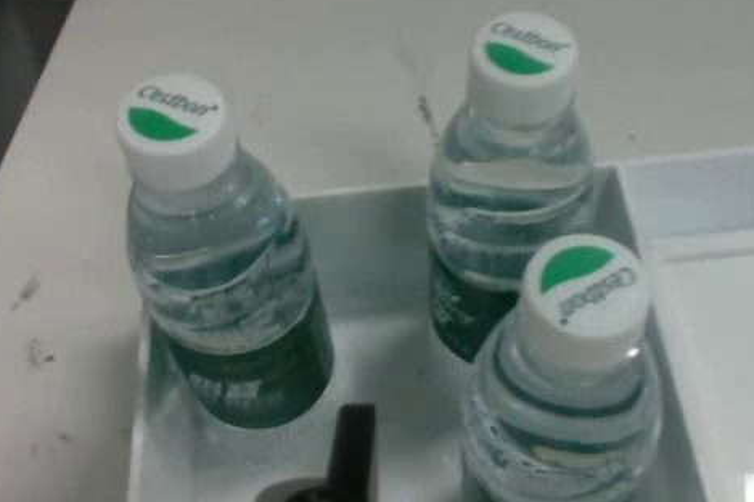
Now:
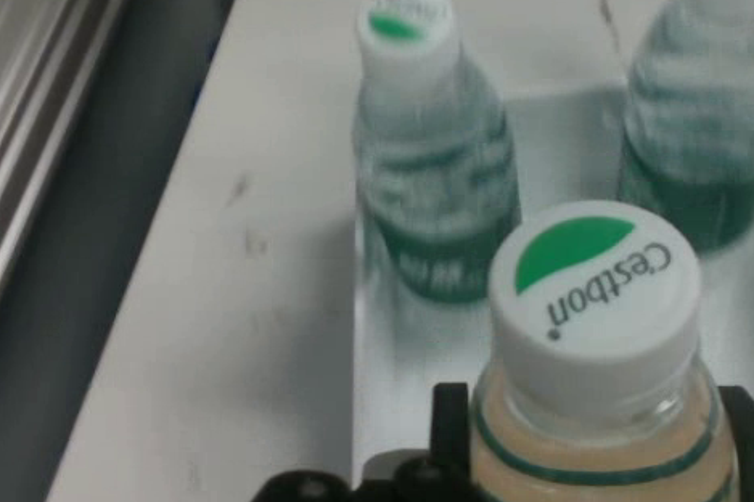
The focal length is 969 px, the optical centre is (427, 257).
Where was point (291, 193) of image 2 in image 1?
[86, 299]
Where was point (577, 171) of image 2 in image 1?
[393, 274]
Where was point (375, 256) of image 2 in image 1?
[170, 372]
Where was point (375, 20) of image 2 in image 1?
[136, 115]
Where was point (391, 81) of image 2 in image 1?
[157, 181]
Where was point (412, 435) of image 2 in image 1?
out of view
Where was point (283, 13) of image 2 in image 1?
[89, 107]
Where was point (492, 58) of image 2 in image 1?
[310, 157]
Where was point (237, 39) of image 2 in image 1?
[35, 133]
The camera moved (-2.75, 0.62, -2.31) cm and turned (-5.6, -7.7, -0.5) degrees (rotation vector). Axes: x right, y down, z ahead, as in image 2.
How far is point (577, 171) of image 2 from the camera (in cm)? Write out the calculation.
Match in image 1: (393, 274)
Lens distortion: small
Corrected for the turn = (393, 274) rotated by (5.6, 7.7, 0.5) degrees = (524, 179)
Shift in x = 524 - 577 = -53 px
Pixels from centre = 524 - 427 = 97 px
Depth = (focal length × move right - pixels from centre × move ahead) / shift = (969 × (-2.75) - 97 × (-2.31)) / (-53) = (-2664.75 - (-224.07)) / (-53) = -2440.68 / (-53) = 46.1 cm
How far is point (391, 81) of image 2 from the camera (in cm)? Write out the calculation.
Match in image 1: (157, 181)
Lens distortion: small
Corrected for the turn = (157, 181) rotated by (5.6, 7.7, 0.5) degrees = (292, 86)
Shift in x = 292 - 391 = -99 px
Pixels from centre = 292 - 427 = -135 px
Depth = (focal length × move right - pixels from centre × move ahead) / shift = (969 × (-2.75) - (-135) × (-2.31)) / (-99) = (-2664.75 - 311.85) / (-99) = -2976.6 / (-99) = 30.1 cm
